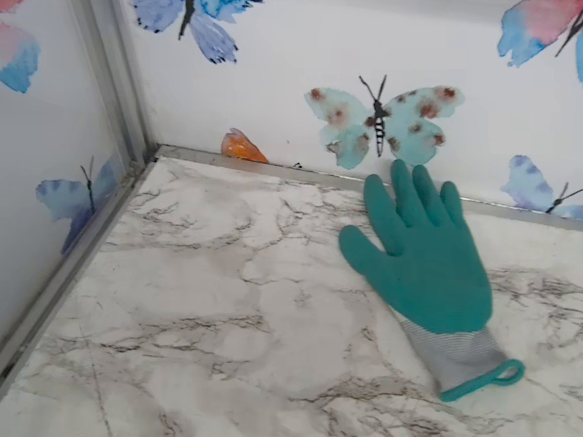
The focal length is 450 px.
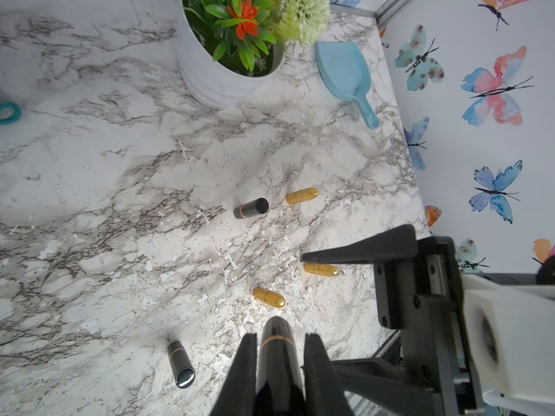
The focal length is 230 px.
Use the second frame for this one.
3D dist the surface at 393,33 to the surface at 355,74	27 centimeters
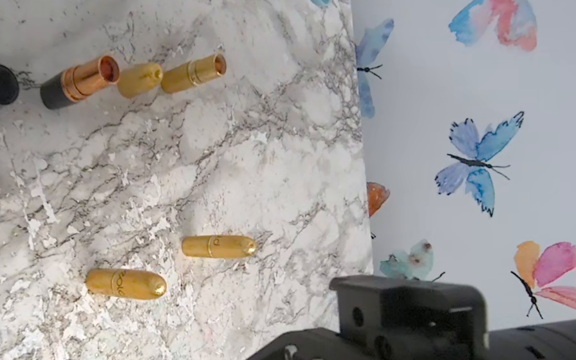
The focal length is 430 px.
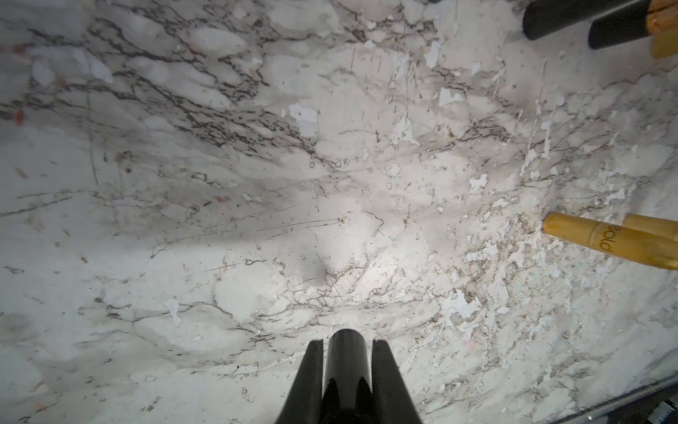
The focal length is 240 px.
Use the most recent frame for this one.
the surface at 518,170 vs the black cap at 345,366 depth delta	10 centimeters
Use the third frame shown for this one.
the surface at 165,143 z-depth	37 centimeters
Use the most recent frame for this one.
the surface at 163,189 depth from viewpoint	12 centimeters
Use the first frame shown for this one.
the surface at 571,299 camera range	37 centimeters
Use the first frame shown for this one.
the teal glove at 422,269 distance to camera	37 centimeters
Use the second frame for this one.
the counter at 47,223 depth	25 centimeters
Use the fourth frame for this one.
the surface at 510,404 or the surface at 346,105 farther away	The surface at 510,404
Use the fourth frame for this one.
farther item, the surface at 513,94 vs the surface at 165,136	The surface at 513,94
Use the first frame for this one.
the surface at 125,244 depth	41 centimeters
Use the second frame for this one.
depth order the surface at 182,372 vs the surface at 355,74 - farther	The surface at 355,74
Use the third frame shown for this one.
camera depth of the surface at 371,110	83 centimeters
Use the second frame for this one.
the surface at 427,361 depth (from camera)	14 centimeters
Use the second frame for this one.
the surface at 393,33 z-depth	67 centimeters
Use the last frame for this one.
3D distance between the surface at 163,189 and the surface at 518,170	22 centimeters
